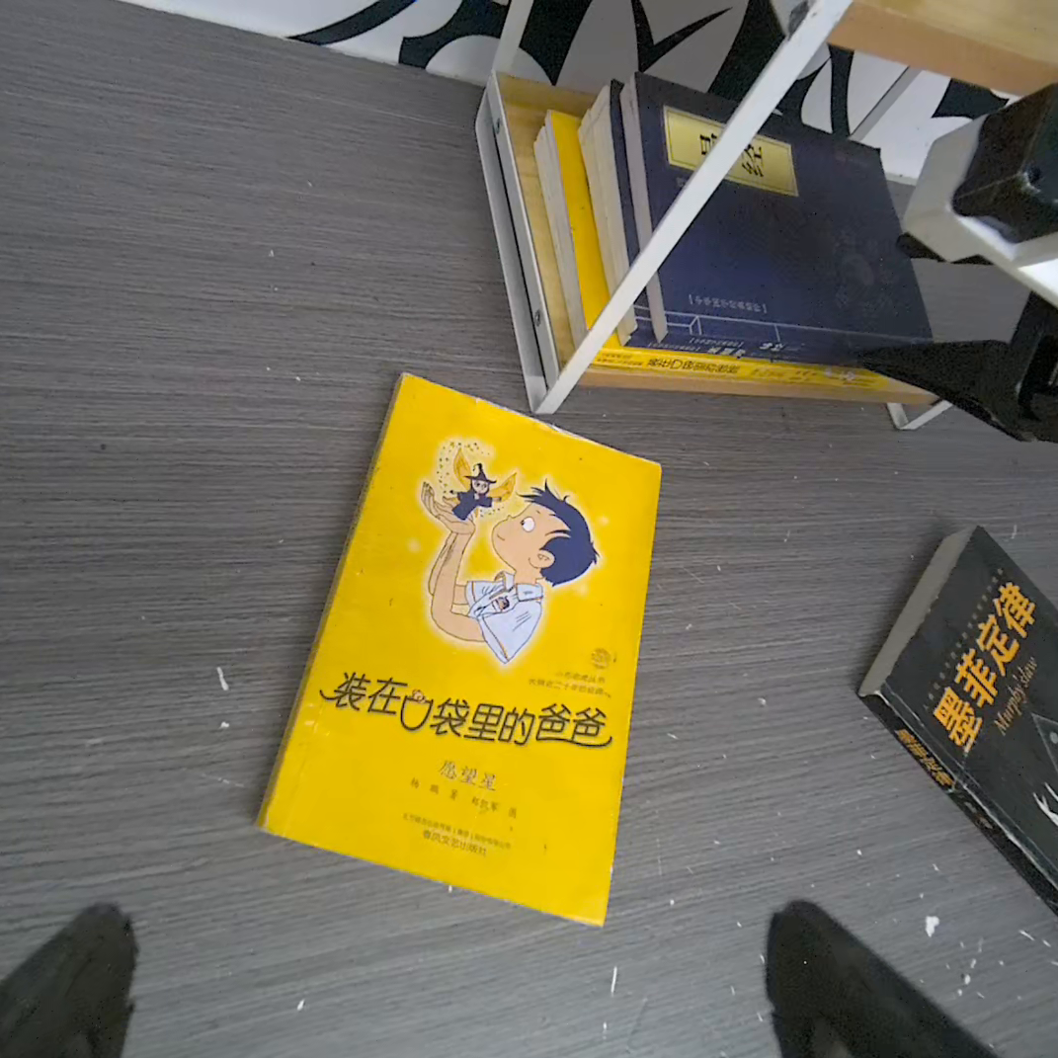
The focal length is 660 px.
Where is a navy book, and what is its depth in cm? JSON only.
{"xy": [786, 278], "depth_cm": 36.1}
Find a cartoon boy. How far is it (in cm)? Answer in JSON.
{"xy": [542, 540], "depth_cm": 32.6}
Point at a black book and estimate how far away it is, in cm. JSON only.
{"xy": [990, 689], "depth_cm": 38.4}
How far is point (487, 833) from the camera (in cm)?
27.2
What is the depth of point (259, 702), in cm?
28.0
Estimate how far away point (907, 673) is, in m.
0.370
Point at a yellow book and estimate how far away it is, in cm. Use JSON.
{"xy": [450, 763], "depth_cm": 27.9}
